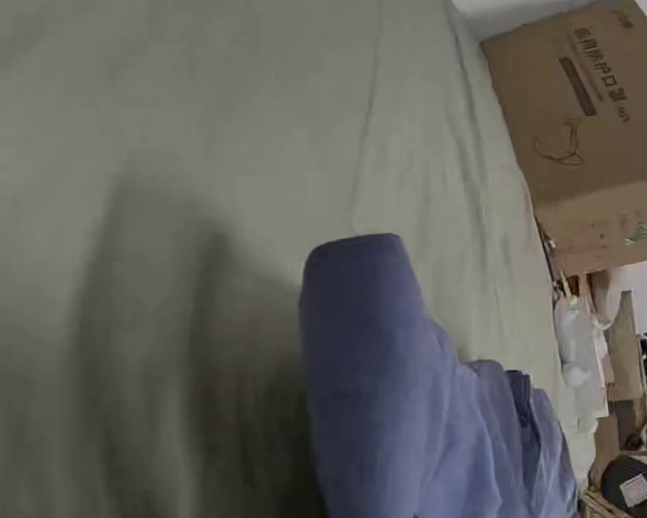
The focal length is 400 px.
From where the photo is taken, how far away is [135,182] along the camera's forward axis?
0.115 m

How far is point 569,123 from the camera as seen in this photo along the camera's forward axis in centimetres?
82.1

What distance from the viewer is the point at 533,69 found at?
3.036 feet

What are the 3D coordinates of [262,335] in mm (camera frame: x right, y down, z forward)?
(-21, 26, 136)

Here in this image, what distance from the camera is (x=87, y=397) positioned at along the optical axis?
8.7 cm

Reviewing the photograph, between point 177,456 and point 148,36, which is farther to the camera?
point 148,36

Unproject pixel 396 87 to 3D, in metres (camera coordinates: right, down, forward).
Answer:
(0.054, -0.141, 0.310)

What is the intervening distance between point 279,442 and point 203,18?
177mm

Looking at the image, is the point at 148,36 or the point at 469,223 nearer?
the point at 148,36

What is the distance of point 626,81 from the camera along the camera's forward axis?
0.747m

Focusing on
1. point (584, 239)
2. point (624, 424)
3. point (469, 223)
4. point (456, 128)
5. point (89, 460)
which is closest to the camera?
point (89, 460)

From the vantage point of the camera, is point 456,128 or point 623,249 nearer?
point 456,128

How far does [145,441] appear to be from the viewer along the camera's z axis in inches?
3.71

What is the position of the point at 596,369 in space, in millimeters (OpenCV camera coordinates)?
(610, 221, 736)

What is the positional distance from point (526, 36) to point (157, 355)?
4.119ft

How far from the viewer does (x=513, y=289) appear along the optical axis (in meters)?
0.434

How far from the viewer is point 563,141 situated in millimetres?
817

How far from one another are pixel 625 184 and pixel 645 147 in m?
0.111

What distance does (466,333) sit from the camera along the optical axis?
0.906 ft

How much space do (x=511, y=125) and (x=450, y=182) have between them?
726 millimetres

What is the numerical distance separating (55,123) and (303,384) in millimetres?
120

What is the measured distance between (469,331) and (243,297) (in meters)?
0.201

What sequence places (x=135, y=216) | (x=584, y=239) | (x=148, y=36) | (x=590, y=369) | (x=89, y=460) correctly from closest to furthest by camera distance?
(x=89, y=460)
(x=135, y=216)
(x=148, y=36)
(x=590, y=369)
(x=584, y=239)
